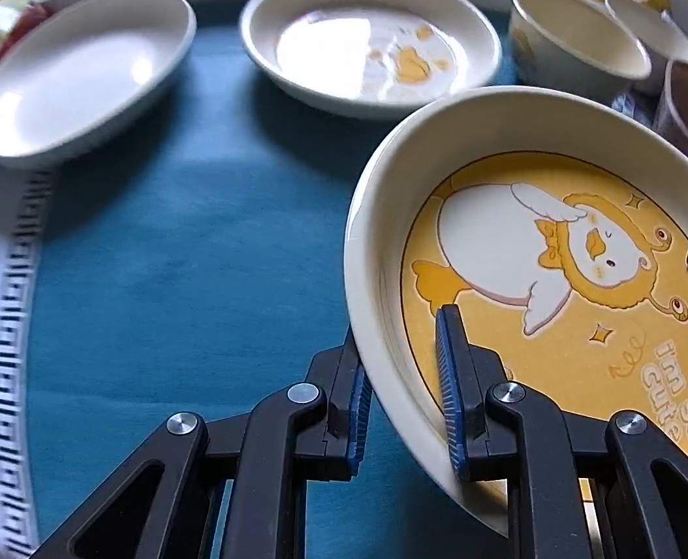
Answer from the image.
Which object lies further away from the lens, the spot at <217, 406> or the spot at <535, 40>?
spot at <535, 40>
how far the teal cloth at pixel <186, 273> from the plain white oval plate at pixel <81, 69>
Measure in mm.
213
Range to the spot at <218, 318> (mm)?
176
Which has the larger distance to the camera, the plain white oval plate at pixel <81, 69> or the teal cloth at pixel <186, 273>?
plain white oval plate
Using depth, how far is the spot at <394, 93> from the spot at <535, 40> (mm)?
99
Give me the depth of the spot at <394, 93>. Measure in mm.
232
hey which is further back, the spot at <271, 87> or the spot at <467, 161>
spot at <271, 87>
